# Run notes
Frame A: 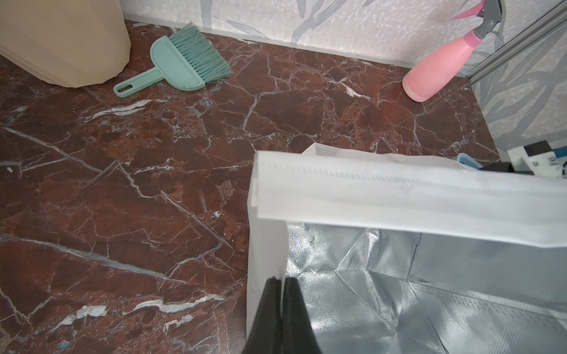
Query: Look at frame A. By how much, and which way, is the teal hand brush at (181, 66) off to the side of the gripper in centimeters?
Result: left by 19 cm
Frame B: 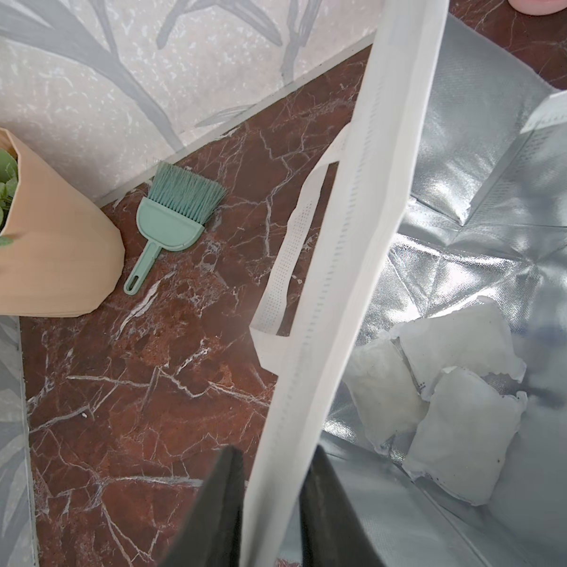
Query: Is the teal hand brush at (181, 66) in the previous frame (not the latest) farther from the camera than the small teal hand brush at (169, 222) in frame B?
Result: no
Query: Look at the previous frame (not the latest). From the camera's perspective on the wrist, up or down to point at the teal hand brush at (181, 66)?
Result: up
